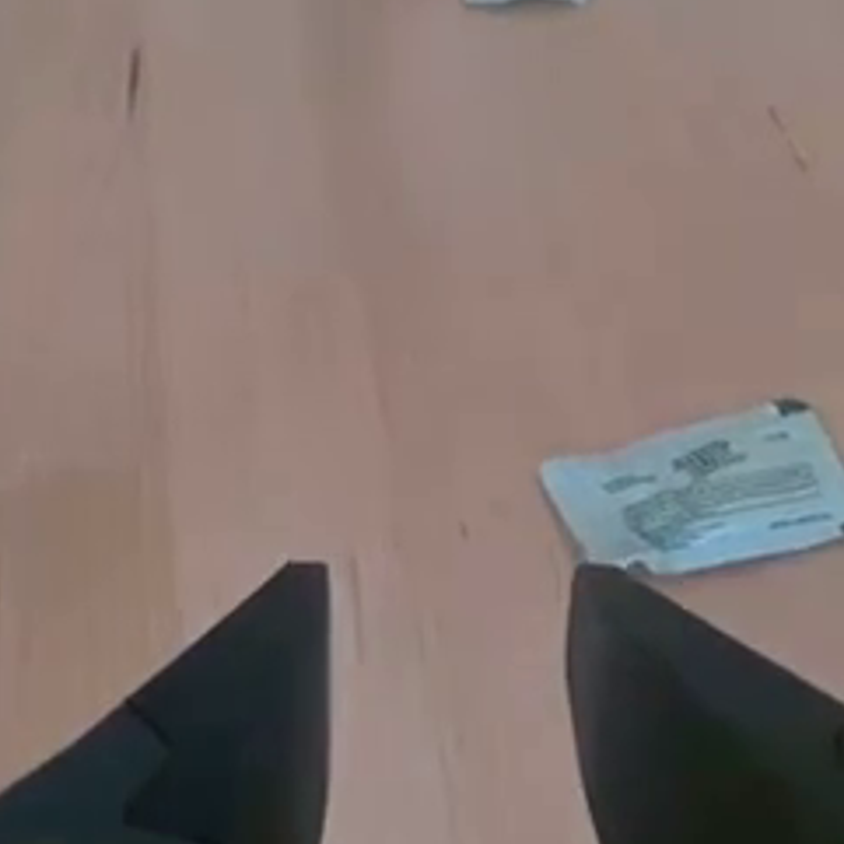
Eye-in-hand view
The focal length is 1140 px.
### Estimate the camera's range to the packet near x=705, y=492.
23.1 cm or so.

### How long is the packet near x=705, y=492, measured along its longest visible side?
Approximately 6.0 cm.

